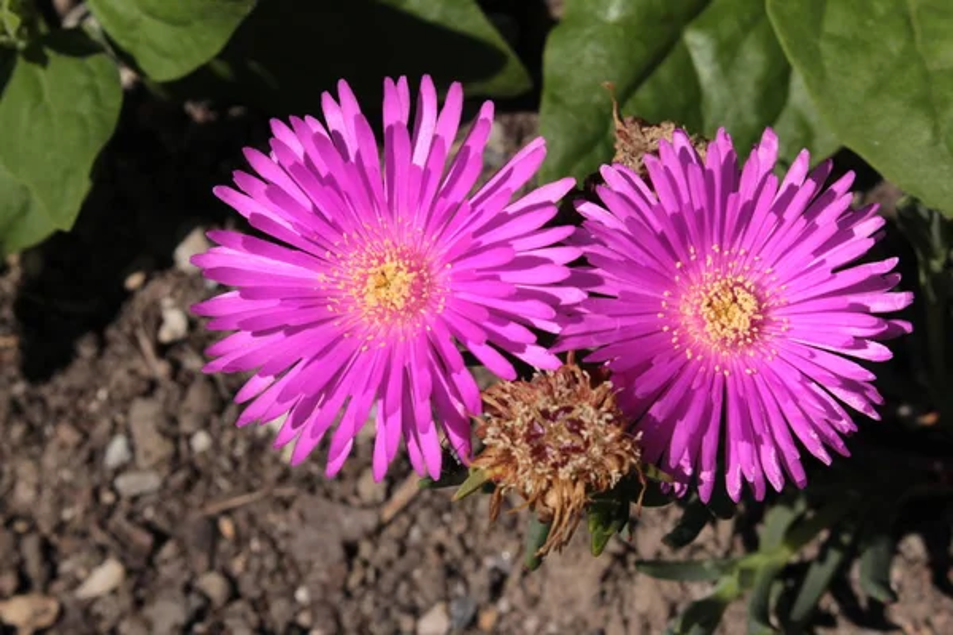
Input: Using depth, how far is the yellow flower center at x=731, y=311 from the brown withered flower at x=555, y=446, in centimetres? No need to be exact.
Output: That's roughly 3 centimetres.
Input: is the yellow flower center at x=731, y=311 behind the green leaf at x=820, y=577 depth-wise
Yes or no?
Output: No.
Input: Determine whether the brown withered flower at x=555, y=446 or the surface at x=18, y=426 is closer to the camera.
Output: That's the brown withered flower at x=555, y=446.
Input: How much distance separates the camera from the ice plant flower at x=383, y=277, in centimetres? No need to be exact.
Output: That's 22 centimetres.
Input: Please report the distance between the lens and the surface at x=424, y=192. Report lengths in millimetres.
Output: I'd say 206 millimetres.
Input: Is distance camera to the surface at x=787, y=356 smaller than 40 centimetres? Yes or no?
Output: Yes.
